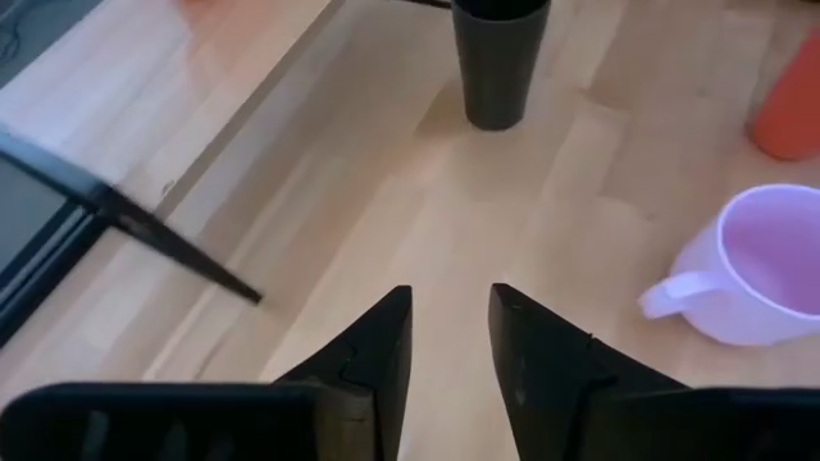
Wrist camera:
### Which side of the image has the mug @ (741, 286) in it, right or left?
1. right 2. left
1

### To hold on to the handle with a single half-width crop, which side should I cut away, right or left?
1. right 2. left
2

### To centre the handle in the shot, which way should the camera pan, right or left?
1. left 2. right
2

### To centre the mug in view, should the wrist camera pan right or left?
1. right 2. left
1

